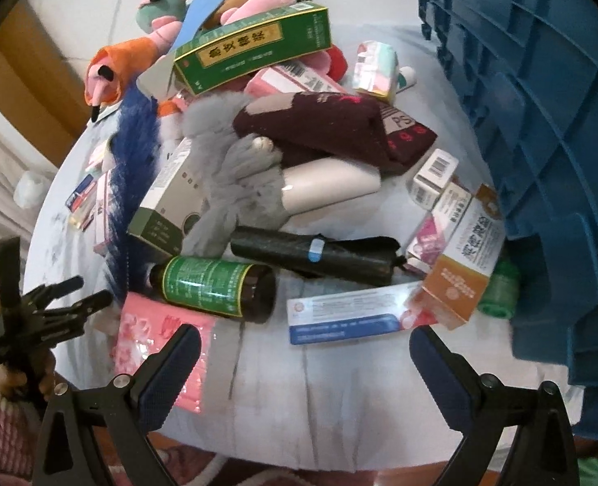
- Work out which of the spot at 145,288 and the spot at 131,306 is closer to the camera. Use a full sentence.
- Comparing the spot at 145,288 and the spot at 131,306, the smaller distance from the camera belongs to the spot at 131,306.
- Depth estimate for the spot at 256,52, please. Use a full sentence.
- The camera's distance to the spot at 256,52 comes out to 0.190 m.
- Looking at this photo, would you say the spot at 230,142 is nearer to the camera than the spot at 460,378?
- no
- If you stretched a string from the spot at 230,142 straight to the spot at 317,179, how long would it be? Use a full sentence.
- The distance separating the spot at 230,142 and the spot at 317,179 is roughly 0.085 m.
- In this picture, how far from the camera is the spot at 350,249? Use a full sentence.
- The spot at 350,249 appears at a camera distance of 0.199 m.
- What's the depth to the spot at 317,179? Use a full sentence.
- The camera depth at the spot at 317,179 is 0.222 m.
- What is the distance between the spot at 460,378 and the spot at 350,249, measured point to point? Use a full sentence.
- Between the spot at 460,378 and the spot at 350,249, the distance is 0.144 m.
